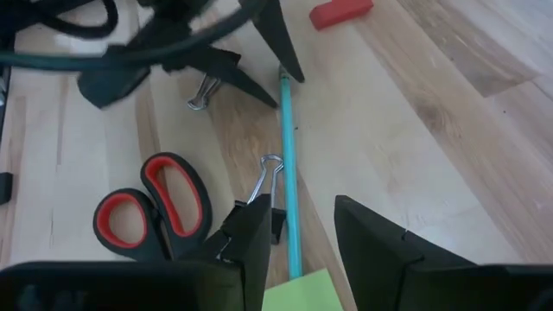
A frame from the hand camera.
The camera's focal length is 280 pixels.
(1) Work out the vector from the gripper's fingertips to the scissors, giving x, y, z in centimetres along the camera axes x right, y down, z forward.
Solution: (-8.9, 3.9, 6.4)
